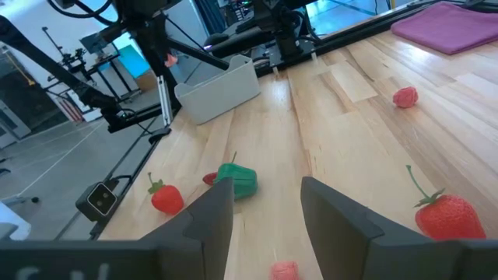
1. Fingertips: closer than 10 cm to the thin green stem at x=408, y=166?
No
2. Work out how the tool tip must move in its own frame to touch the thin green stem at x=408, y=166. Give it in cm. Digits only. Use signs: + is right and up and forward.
(16.3, -6.4, 14.7)
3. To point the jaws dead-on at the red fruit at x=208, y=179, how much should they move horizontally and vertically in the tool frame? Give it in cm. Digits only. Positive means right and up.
(-7.0, -13.0)
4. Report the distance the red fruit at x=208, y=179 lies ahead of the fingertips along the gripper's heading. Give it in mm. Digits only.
239
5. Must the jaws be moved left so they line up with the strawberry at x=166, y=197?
Yes
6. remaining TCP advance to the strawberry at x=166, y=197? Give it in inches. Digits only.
8.2
